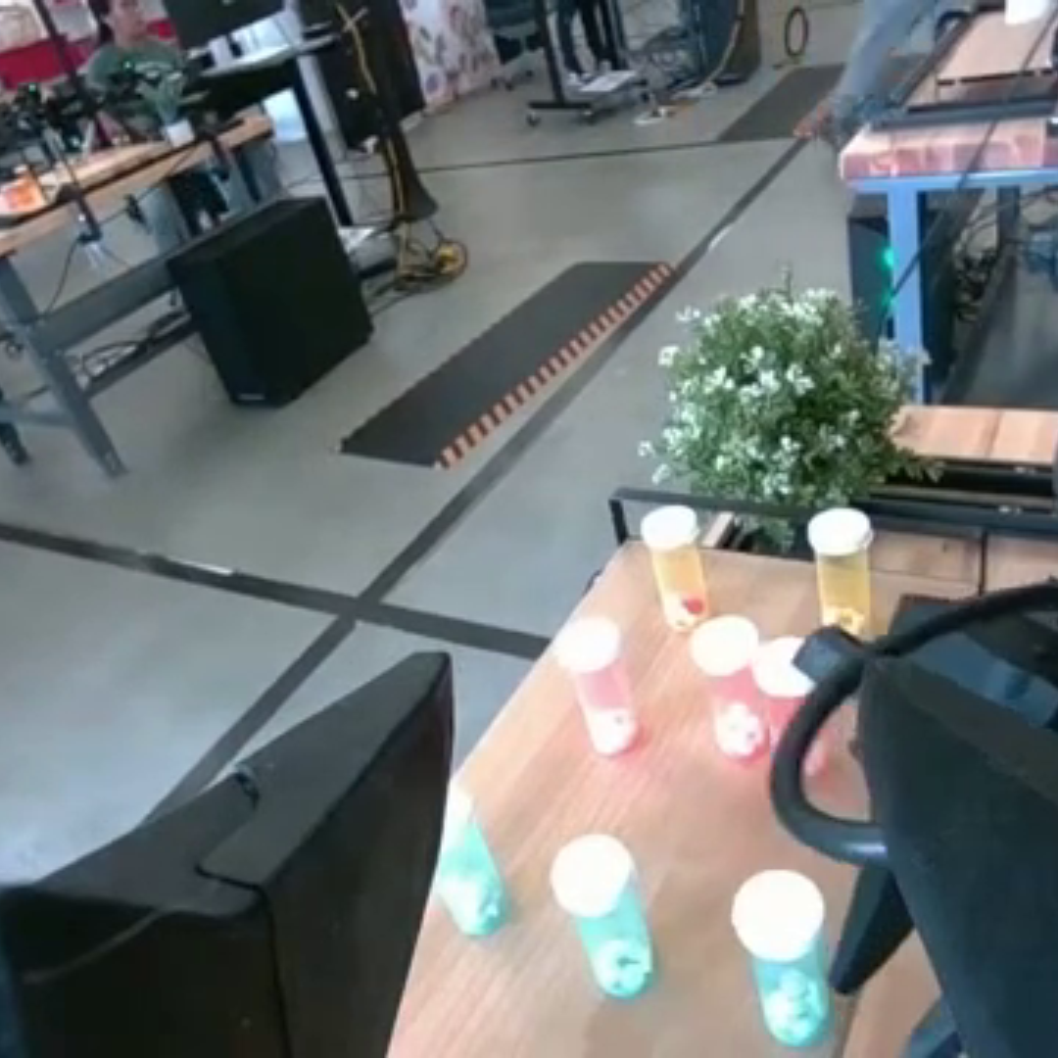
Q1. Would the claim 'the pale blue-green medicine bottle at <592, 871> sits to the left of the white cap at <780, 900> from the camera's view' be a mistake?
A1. No.

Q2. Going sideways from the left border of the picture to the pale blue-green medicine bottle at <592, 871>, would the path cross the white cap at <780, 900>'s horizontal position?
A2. No.

